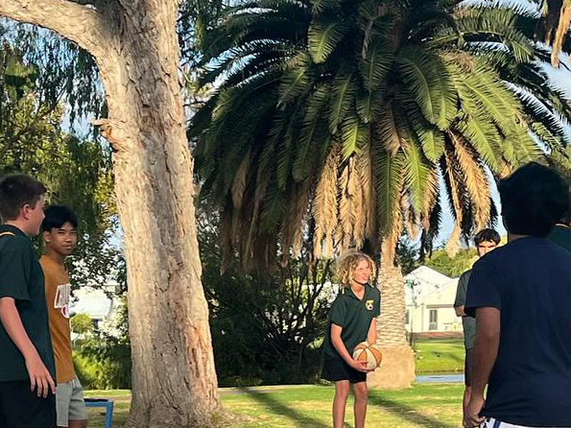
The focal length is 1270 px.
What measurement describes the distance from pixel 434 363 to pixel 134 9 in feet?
74.2

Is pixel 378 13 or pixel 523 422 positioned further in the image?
pixel 378 13

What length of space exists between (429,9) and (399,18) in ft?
1.82

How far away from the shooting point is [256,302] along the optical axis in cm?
2751

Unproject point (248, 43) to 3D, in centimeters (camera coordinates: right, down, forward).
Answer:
(-73, -328, 2472)

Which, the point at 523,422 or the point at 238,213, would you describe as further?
the point at 238,213

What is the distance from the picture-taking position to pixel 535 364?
459cm

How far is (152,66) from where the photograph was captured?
14.6m

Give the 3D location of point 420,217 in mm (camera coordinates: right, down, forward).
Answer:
(2430, 69, 23271)

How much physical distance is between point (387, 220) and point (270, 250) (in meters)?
3.01

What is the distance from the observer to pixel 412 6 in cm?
2369

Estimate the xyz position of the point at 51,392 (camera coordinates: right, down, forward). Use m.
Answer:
(-1.09, 0.83, 5.83)

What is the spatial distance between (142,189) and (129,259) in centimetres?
82

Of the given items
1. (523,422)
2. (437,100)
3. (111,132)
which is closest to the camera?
(523,422)

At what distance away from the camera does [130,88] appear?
14.6m

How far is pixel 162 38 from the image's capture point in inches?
579

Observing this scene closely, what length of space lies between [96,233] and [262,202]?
6.15m

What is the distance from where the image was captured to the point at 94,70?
2391cm

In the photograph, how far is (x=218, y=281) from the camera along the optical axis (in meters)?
27.4

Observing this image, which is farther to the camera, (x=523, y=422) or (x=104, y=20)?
(x=104, y=20)

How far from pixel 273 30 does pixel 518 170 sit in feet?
64.9

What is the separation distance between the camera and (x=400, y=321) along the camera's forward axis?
24636 mm

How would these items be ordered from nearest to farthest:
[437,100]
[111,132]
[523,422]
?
[523,422] → [111,132] → [437,100]
